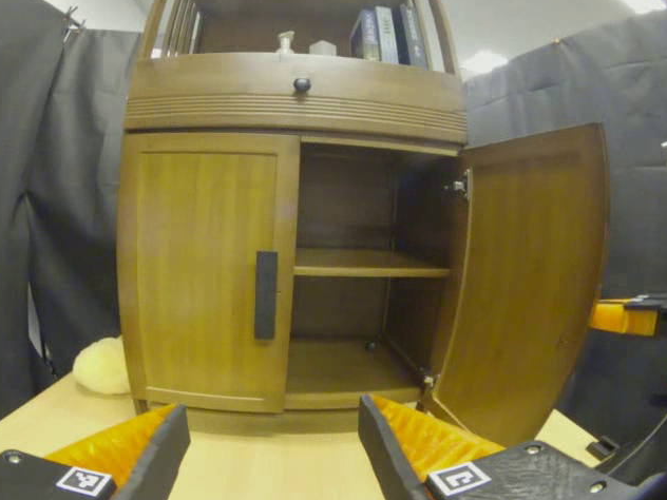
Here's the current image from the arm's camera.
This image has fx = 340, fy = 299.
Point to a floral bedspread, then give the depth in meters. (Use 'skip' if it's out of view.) skip
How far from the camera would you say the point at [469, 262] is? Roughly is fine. approx. 0.51 m
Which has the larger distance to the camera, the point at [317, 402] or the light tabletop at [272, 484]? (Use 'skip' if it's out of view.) the point at [317, 402]
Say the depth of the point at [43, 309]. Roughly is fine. approx. 0.82 m
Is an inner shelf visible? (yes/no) yes
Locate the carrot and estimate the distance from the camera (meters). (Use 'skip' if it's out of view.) skip
